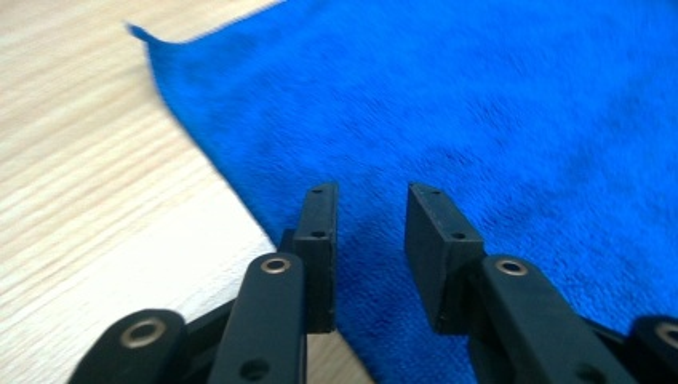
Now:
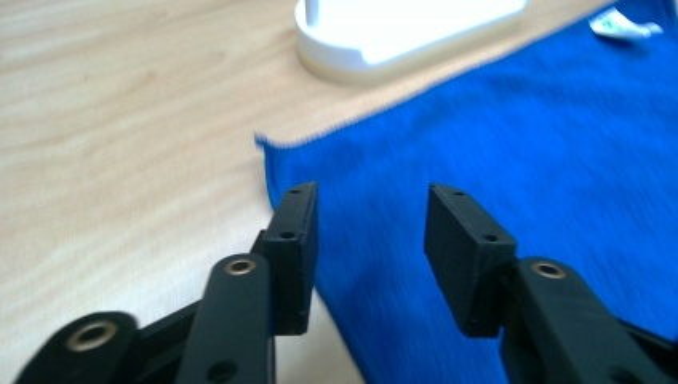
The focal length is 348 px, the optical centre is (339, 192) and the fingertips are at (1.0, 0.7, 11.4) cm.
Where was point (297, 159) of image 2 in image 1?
[187, 56]
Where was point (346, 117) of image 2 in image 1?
[239, 15]
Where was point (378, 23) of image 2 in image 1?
out of view
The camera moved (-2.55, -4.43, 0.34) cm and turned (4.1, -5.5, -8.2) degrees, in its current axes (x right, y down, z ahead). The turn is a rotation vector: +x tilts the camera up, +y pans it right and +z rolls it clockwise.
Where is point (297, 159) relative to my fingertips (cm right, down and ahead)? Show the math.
In image 1: (187, 56)
Lens distortion: small
With the camera's turn undone = (187, 56) rotated by (-4.1, 5.5, 8.2) degrees = (246, 71)
Shift in y = 71 - 159 = -88 px
Pixels from centre = 71 - 192 = -121 px
Depth = (focal length × move down - pixels from centre × move ahead) / shift = (348 × (-4.43) - (-121) × 0.34) / (-88) = (-1541.64 - (-41.14)) / (-88) = -1500.5 / (-88) = 17.1 cm
Right of the camera = (x - centre x) × depth / focal length = (297 - 339) × 17.1 / 348 = -2.1 cm
Down from the camera = (y - centre y) × depth / focal length = (159 - 192) × 17.1 / 348 = -1.6 cm
Offset = (right, down, depth) - fingertips = (-2.1, -1.6, 17.1) - (1.0, 0.7, 11.4) = (-3.1, -2.3, 5.7) cm
Would closing now pinch that exact spot? no
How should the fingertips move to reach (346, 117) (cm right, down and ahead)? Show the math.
In image 1: (239, 15)
Lens distortion: small
With the camera's turn undone = (239, 15) rotated by (-4.1, 5.5, 8.2) degrees = (300, 39)
Shift in y = 39 - 117 = -78 px
Pixels from centre = 39 - 192 = -153 px
Depth = (focal length × move down - pixels from centre × move ahead) / shift = (348 × (-4.43) - (-153) × 0.34) / (-78) = (-1541.64 - (-52.02)) / (-78) = -1489.62 / (-78) = 19.1 cm
Right of the camera = (x - centre x) × depth / focal length = (346 - 339) × 19.1 / 348 = 0.4 cm
Down from the camera = (y - centre y) × depth / focal length = (117 - 192) × 19.1 / 348 = -4.1 cm
Offset = (right, down, depth) - fingertips = (0.4, -4.1, 19.1) - (1.0, 0.7, 11.4) = (-0.6, -4.8, 7.7) cm
Would closing now pinch that exact spot? no
